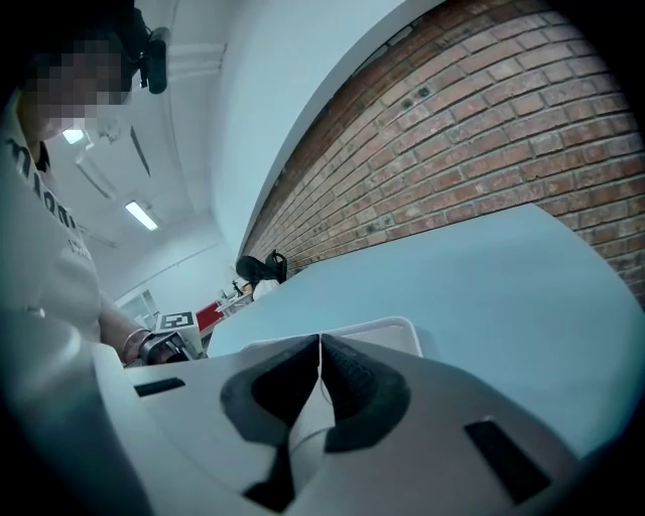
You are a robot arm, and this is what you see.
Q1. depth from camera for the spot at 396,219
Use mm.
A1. 587 mm.

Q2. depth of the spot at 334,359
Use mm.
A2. 86 mm.

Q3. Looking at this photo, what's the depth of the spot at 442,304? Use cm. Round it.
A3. 17 cm.

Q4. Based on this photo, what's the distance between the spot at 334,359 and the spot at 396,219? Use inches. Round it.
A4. 25 in.

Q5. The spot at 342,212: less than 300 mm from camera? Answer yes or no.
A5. No.

